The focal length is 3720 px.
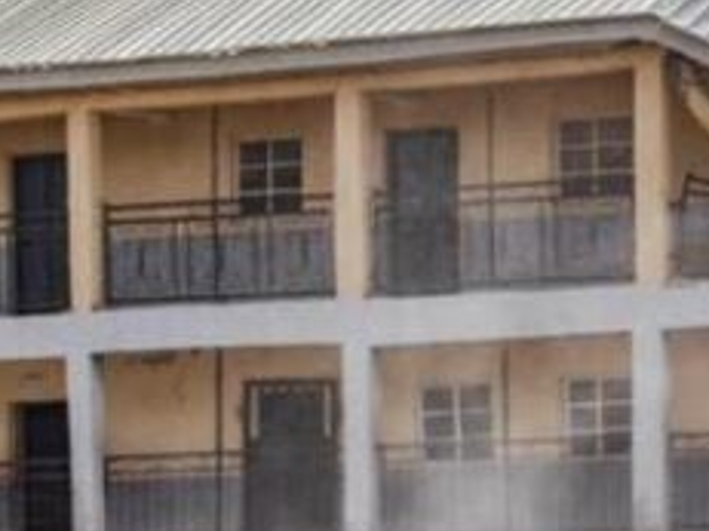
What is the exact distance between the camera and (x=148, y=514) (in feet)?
122

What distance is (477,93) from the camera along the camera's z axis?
1416 inches

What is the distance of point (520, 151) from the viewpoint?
35879mm

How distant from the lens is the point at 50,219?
126 ft

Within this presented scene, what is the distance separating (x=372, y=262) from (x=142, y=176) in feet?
11.2

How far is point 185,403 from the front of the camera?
3789 centimetres

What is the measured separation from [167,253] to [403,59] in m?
3.87

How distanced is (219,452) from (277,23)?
4.36 meters

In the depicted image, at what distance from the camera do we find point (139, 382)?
38219mm

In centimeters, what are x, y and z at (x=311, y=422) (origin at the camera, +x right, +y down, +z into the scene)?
(-43, 157, 3718)

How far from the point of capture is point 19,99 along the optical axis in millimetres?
37264

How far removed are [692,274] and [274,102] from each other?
17.6 feet

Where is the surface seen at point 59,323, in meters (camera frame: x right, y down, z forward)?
(-2.94, 0.58, 37.15)

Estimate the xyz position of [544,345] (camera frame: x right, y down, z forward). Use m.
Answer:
(1.84, 0.77, 35.96)

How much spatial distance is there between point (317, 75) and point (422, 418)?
362 centimetres

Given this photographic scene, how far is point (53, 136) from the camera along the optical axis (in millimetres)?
38472

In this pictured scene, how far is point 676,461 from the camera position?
33.9 m

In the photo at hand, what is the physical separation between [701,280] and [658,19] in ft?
8.37
